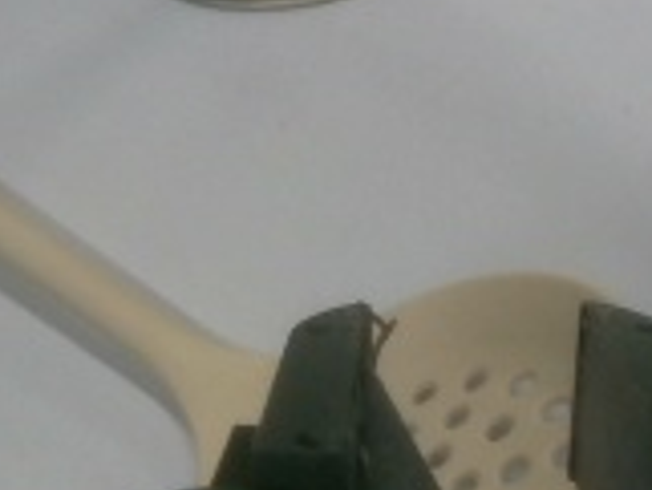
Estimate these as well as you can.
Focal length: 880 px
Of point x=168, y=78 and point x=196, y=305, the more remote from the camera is point x=168, y=78.
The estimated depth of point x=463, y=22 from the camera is 28.6 centimetres.
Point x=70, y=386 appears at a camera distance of 23.2 centimetres.
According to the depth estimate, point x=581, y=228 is 22.8 centimetres from the camera.
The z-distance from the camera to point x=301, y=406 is 8.3 centimetres.
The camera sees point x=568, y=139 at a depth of 24.7 centimetres.
